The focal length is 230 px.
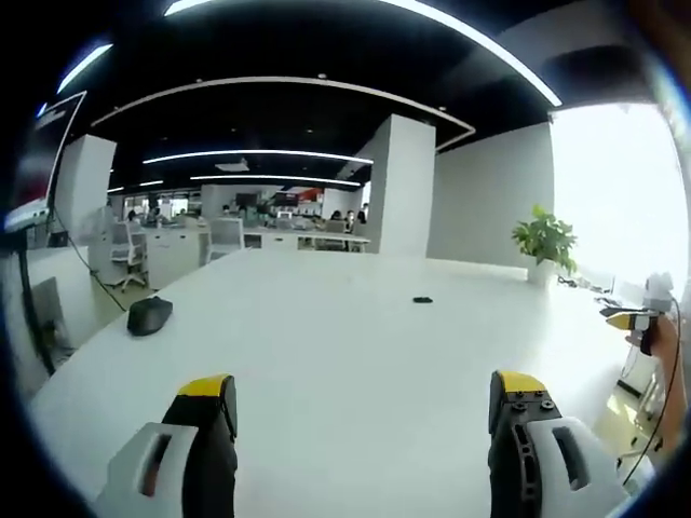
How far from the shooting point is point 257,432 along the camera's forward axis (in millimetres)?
126

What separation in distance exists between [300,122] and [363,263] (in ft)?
11.506

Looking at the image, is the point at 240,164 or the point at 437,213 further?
the point at 240,164

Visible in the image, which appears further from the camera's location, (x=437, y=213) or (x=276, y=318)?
(x=437, y=213)

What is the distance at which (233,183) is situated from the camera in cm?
484.2

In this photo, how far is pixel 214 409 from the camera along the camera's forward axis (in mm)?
66

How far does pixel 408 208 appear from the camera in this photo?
9.613 feet

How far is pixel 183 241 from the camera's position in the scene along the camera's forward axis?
201.9 centimetres

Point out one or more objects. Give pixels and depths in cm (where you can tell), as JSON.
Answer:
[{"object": "black computer mouse", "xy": [149, 315]}, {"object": "small black buckle", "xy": [422, 300], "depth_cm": 47.9}, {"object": "white table", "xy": [324, 357], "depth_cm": 24.4}]

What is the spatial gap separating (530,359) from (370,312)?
0.278m

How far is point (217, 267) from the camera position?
60.4cm

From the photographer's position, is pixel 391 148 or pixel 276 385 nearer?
pixel 276 385

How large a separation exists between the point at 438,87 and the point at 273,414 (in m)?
3.030

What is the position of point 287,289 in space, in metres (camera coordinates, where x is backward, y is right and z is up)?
(-0.470, -0.145, -0.037)

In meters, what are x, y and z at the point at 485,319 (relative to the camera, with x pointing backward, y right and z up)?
(-0.390, 0.253, -0.093)

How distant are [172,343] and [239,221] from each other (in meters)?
2.232

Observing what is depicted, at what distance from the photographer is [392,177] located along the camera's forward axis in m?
2.788

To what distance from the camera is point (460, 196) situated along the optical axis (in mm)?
3218
